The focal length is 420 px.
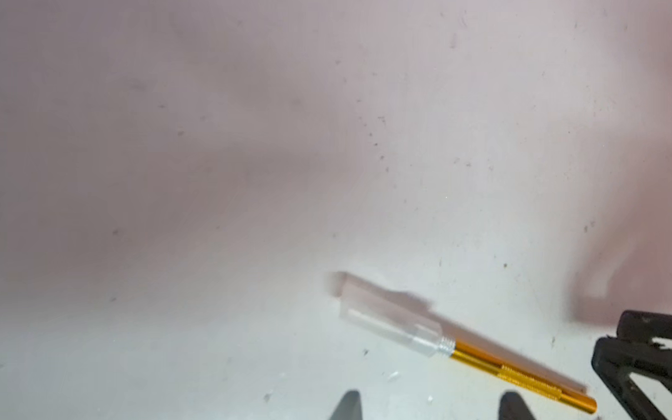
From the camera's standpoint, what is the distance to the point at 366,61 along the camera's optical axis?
0.520 feet

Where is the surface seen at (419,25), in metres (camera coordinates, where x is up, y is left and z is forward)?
(0.070, -0.034, 0.163)

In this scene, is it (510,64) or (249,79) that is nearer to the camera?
(249,79)

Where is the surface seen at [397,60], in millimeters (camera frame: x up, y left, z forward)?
(56, -25, 162)

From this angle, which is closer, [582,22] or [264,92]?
[264,92]

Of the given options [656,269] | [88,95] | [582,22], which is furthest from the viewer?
[656,269]

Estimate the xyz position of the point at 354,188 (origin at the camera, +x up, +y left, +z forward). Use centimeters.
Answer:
(0.8, -0.8, 15.9)

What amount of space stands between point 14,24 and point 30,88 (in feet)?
0.053

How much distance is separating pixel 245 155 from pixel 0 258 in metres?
0.066

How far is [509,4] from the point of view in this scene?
17.5 centimetres

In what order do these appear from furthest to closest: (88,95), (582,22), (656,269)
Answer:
(656,269) > (582,22) > (88,95)

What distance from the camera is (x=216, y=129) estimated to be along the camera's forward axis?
0.146 metres

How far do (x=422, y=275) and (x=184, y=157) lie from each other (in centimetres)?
9.4

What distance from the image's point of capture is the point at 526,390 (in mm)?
185

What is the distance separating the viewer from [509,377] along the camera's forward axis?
0.180 metres

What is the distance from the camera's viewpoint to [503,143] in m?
0.176

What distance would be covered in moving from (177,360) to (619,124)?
22.1 centimetres

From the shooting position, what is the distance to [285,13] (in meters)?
0.150

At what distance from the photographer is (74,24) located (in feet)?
0.445

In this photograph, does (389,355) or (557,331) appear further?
(557,331)

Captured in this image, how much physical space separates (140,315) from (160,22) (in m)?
0.083

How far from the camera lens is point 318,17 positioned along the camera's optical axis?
0.153 m
